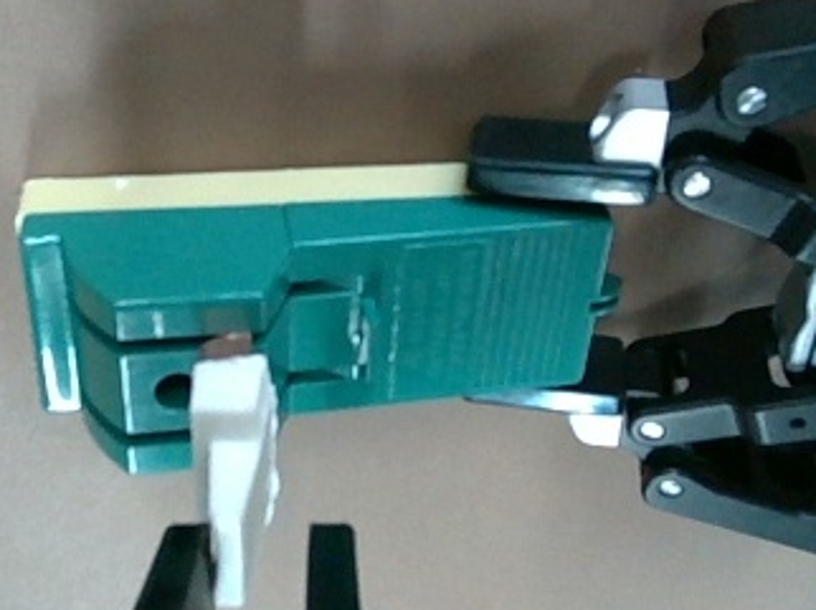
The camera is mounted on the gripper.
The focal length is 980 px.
camera depth of the white slider near (231, 391) (cm) ... 16.2
length estimate for the white slider near (231, 391) (cm) ... 4.1
